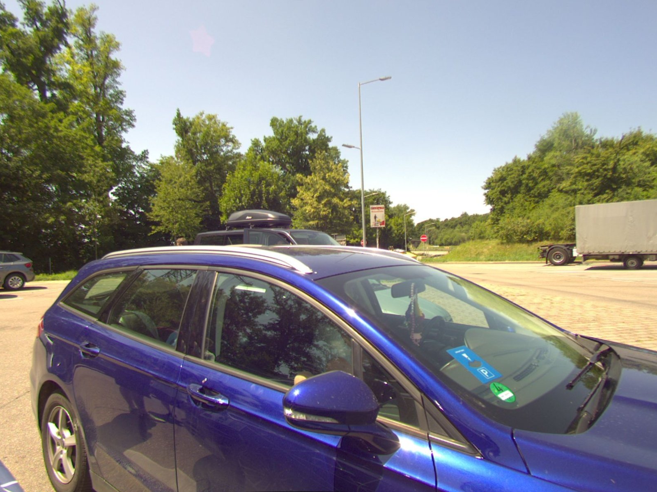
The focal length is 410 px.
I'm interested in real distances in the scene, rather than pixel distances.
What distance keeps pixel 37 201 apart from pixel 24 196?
4.90 metres

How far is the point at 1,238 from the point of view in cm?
2242

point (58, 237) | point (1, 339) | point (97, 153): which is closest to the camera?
point (1, 339)

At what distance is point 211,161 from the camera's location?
46.6 m

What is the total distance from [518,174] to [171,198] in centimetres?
3701

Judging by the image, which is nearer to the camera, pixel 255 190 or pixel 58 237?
pixel 58 237

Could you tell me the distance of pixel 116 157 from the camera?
3549 centimetres

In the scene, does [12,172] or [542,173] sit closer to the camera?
[12,172]

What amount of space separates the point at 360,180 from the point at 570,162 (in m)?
31.1

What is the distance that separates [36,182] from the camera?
76.6 feet

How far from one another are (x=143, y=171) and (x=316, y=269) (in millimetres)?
44381

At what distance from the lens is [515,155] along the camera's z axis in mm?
49704

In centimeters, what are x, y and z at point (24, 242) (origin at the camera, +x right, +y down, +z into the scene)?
(-1992, -26, 2557)

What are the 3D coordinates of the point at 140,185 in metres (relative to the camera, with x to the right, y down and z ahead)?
(-17.92, -5.56, 37.77)

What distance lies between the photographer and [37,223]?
2330 centimetres

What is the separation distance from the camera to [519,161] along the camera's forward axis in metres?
50.5

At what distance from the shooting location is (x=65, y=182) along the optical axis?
93.5ft

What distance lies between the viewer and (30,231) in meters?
24.9

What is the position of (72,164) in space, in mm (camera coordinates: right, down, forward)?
(-17739, -5484, 27168)

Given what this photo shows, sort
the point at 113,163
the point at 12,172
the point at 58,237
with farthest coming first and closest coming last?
the point at 113,163
the point at 58,237
the point at 12,172

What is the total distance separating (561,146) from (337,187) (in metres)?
30.6

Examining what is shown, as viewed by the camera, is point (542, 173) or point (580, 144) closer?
point (580, 144)

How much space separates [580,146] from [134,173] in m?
46.2
